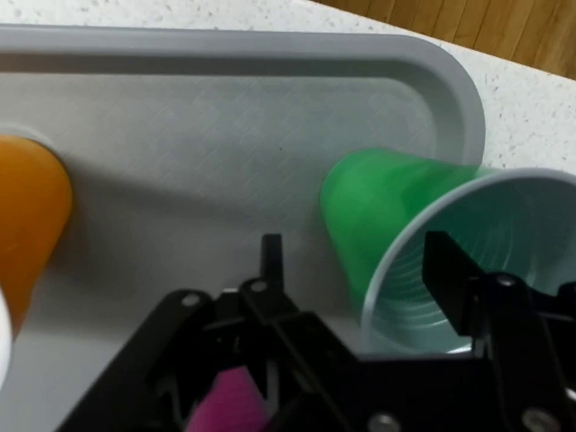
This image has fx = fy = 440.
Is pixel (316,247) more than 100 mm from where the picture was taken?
Yes.
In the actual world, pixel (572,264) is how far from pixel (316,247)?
128 mm.
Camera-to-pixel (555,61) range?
1122 mm.
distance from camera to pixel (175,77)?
212 mm.
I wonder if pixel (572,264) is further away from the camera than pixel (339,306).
No.
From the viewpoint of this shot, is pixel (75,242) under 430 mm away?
Yes.
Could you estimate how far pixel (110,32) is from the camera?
190 mm.
